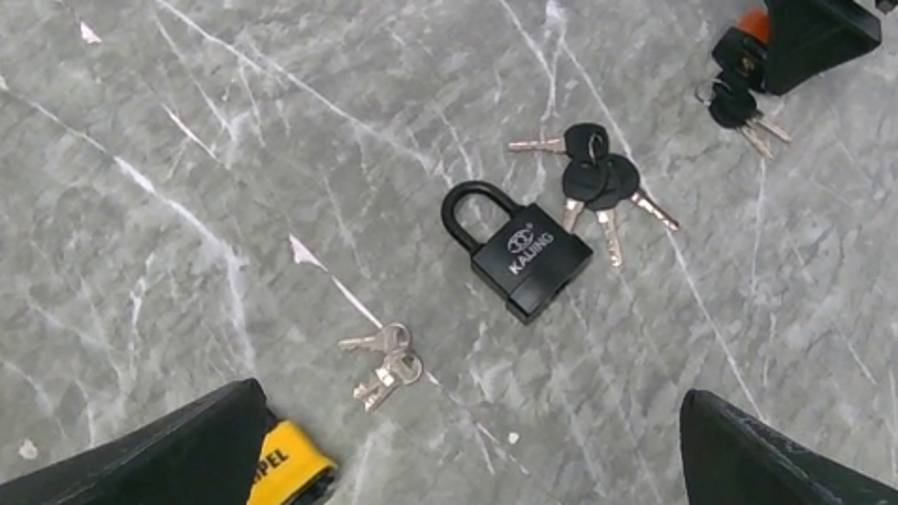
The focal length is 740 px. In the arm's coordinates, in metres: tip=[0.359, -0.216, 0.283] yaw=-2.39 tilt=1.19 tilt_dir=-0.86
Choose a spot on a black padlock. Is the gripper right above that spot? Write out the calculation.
Black padlock: pixel (529, 259)
Going straight down, the gripper lands at: (439, 496)
Gap right in the image ≈ 0.045 m
Gap up in the image ≈ 0.129 m
Image right, in the arm's axes = (cos(yaw), sin(yaw)) = (cos(-2.39), sin(-2.39)) = (-0.731, -0.683)
Image up, in the arm's axes = (-sin(yaw), cos(yaw)) = (0.683, -0.731)
Move = gap right × image right + gap up × image up = 0.045 × (-0.731, -0.683) + 0.129 × (0.683, -0.731) = (0.055, -0.125) m
Target = tip + move = (0.359, -0.216) + (0.055, -0.125) = (0.414, -0.341) m
Length of the move = √(0.055² + (-0.125)²) = 0.137 m
Lined up (within 0.02 m)? 0.137 ≥ 0.02, so no
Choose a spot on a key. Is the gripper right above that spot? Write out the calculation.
Key: pixel (400, 368)
Going straight down, the gripper lands at: (439, 496)
Gap right in the image ≈ -0.025 m
Gap up in the image ≈ 0.070 m
Image right, in the arm's axes = (cos(yaw), sin(yaw)) = (cos(-2.39), sin(-2.39)) = (-0.731, -0.683)
Image up, in the arm's axes = (-sin(yaw), cos(yaw)) = (0.683, -0.731)
Move = gap right × image right + gap up × image up = -0.025 × (-0.731, -0.683) + 0.070 × (0.683, -0.731) = (0.066, -0.034) m
Target = tip + move = (0.359, -0.216) + (0.066, -0.034) = (0.425, -0.250) m
Length of the move = √(0.066² + (-0.034)²) = 0.074 m
Lined up (within 0.02 m)? 0.074 ≥ 0.02, so no
